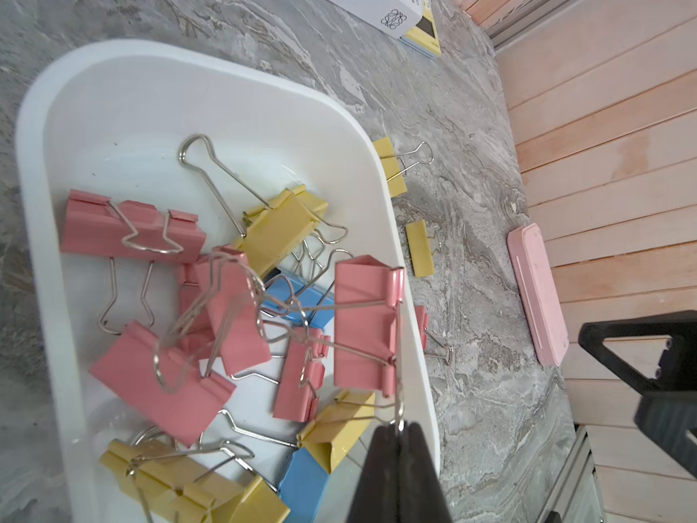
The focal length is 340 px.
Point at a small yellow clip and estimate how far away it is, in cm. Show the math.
Location: (331, 435)
Opposite edges: (324, 407), (358, 439)
Apparent size = √((358 − 324)² + (439 − 407)²) = 47 px
Physical size ≈ 2.8 cm
Depth = focal length × physical size ÷ apparent size = 340 × 2.8 ÷ 47 = 20.3 cm
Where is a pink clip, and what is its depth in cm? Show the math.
Location: (95, 225)
Opposite edges: (131, 257), (138, 202)
Apparent size = √((138 − 131)² + (257 − 202)²) = 55 px
Physical size ≈ 2.4 cm
Depth = focal length × physical size ÷ apparent size = 340 × 2.4 ÷ 55 = 14.8 cm
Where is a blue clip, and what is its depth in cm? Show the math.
Location: (304, 480)
Opposite edges: (280, 486), (321, 502)
Apparent size = √((321 − 280)² + (502 − 486)²) = 44 px
Physical size ≈ 2.5 cm
Depth = focal length × physical size ÷ apparent size = 340 × 2.5 ÷ 44 = 19.3 cm
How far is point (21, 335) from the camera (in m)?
0.13
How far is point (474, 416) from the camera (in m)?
0.36
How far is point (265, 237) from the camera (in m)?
0.18
